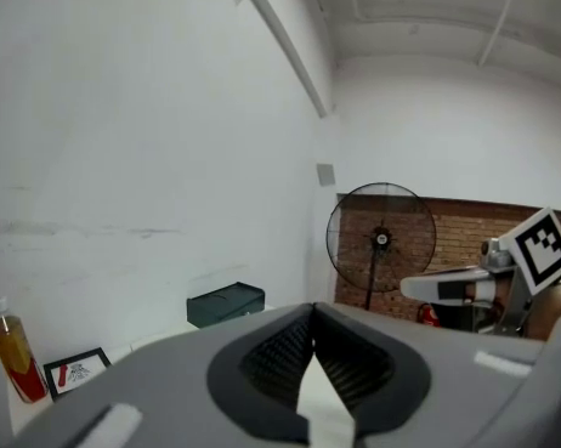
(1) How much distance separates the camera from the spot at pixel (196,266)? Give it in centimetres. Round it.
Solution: 56 cm
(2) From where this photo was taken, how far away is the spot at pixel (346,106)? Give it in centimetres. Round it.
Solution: 157 cm
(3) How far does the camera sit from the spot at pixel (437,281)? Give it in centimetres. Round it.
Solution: 14 cm
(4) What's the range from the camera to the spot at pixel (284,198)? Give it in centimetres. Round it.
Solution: 107 cm
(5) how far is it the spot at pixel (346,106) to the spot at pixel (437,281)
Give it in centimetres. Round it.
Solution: 197 cm
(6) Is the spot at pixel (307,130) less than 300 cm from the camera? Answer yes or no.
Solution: yes
